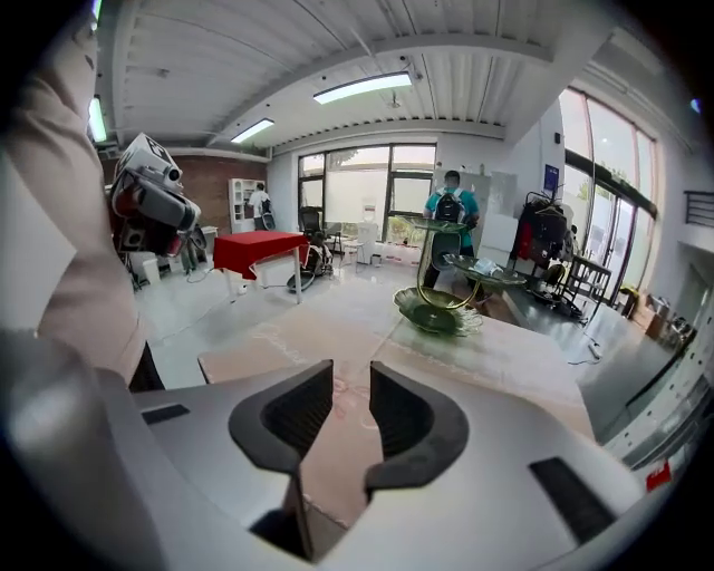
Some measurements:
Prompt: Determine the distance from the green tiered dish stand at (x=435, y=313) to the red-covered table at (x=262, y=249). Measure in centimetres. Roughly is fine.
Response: 131 cm

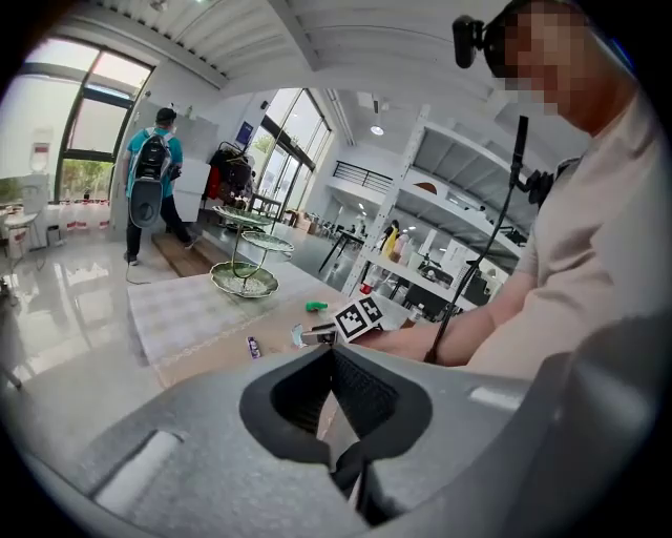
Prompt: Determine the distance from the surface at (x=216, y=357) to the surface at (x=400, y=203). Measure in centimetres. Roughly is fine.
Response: 132 cm

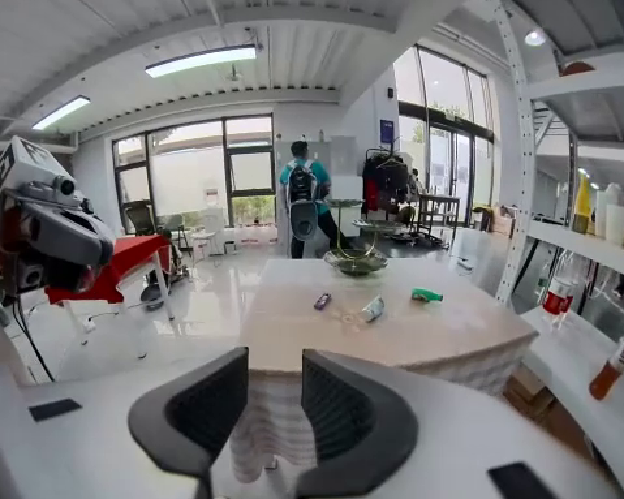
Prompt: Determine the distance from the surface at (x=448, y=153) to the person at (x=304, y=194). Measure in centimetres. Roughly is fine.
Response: 416 cm

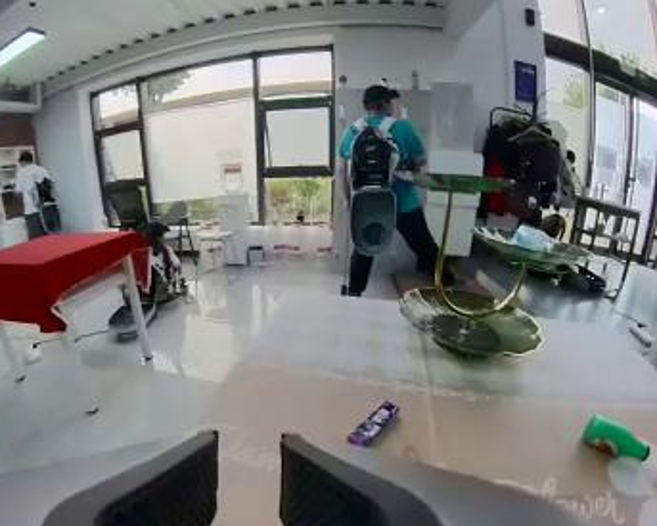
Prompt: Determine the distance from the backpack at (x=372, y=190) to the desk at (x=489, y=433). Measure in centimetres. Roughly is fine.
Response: 183 cm

